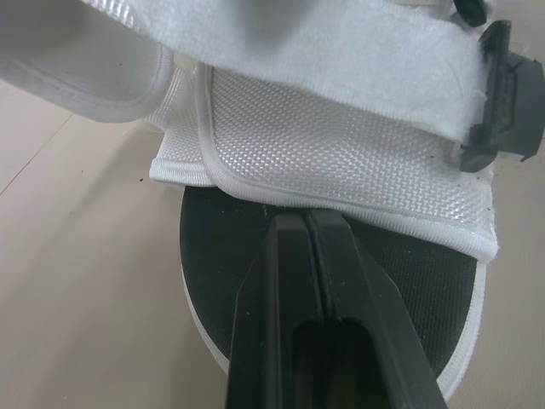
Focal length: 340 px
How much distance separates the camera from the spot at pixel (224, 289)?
9.4 cm

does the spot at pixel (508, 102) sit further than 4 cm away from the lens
yep

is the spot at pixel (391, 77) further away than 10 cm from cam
nope

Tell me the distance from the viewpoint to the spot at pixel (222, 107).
10.0 cm

